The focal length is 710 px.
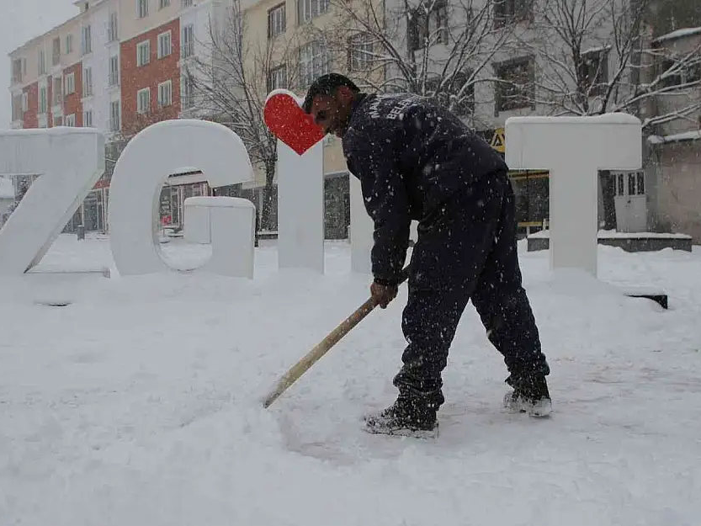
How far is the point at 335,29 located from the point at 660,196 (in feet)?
34.9

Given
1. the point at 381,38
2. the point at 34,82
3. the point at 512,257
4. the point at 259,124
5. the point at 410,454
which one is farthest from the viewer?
the point at 34,82

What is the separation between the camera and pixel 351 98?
3.16 metres

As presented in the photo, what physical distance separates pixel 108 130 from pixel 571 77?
95.5ft

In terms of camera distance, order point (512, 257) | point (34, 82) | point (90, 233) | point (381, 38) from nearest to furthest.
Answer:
point (512, 257) < point (381, 38) < point (90, 233) < point (34, 82)

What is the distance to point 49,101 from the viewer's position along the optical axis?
47318 millimetres

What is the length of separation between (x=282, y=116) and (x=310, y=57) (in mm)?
19129

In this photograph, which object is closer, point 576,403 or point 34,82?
point 576,403

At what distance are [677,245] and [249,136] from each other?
42.5ft

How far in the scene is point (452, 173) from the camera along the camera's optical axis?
2.92 metres

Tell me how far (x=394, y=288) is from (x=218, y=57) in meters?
23.7

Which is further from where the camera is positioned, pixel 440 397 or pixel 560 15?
pixel 560 15

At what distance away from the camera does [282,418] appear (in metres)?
3.11

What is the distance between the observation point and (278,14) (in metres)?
28.7

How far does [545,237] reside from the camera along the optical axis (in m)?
15.7

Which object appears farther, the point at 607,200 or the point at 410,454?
the point at 607,200

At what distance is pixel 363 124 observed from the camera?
9.70 feet

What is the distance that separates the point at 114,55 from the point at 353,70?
2538cm

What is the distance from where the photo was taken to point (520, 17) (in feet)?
64.6

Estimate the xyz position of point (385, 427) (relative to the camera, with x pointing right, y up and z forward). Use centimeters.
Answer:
(14, -67, 293)

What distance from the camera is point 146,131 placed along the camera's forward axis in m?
6.88

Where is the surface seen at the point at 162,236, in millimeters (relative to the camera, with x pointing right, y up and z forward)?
(-7449, 1036, 28777)

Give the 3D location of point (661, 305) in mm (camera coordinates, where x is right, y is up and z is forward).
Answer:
(2674, -363, 6032)
